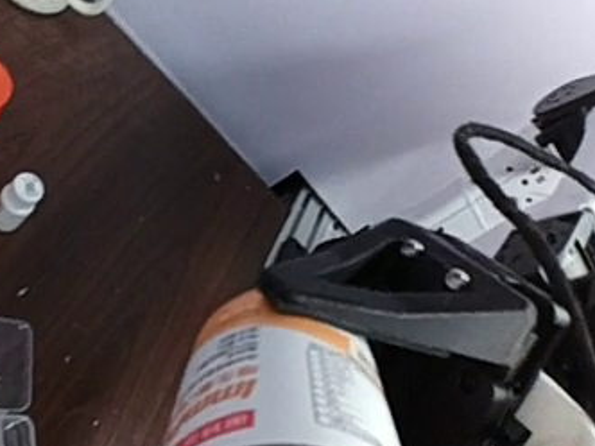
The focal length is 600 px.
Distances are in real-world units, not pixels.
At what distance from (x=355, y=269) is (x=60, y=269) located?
1.214 feet

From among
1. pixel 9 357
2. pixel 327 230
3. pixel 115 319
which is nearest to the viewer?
pixel 9 357

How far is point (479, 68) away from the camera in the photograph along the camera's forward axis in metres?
0.689

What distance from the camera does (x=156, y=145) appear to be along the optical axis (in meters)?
0.647

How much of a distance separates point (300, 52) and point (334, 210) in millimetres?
233

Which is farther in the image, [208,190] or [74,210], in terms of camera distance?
[208,190]

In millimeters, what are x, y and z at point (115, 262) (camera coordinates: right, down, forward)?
(-164, 35, 528)

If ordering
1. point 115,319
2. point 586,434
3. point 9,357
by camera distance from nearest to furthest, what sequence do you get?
point 586,434
point 9,357
point 115,319

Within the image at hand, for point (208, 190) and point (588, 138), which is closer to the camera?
point (588, 138)

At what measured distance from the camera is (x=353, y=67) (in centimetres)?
72.8

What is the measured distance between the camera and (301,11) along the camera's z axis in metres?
0.704

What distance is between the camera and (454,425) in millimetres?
185

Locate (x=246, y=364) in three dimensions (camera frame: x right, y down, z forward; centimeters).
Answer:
(-1.0, 2.9, 12.0)

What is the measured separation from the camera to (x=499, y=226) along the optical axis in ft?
1.755

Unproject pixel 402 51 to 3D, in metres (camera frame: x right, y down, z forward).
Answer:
(0.126, -0.208, 0.702)

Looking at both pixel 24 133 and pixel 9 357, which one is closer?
pixel 9 357

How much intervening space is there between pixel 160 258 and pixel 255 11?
0.338m

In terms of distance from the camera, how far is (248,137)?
0.813 metres

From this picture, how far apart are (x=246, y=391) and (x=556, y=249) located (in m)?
0.241

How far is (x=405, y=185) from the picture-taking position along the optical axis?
80.0cm

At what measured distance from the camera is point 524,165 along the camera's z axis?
0.509m

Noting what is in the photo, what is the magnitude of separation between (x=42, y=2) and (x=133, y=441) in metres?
0.458

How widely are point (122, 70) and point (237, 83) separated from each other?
0.166 m
